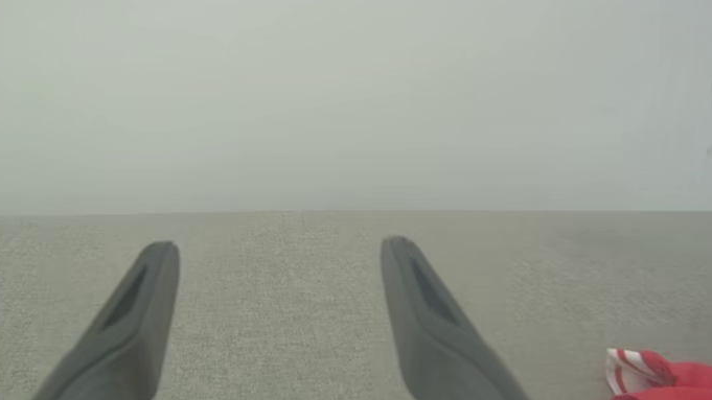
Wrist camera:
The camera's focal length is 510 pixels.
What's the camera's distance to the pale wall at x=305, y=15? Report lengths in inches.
From the look of it, the pale wall at x=305, y=15 is 22.4 inches from the camera.
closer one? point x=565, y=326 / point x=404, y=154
In the comparison between point x=565, y=326 and point x=404, y=154, the closer to the camera is point x=565, y=326.
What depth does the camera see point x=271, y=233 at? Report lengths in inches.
Point x=271, y=233 is at a depth of 16.7 inches.
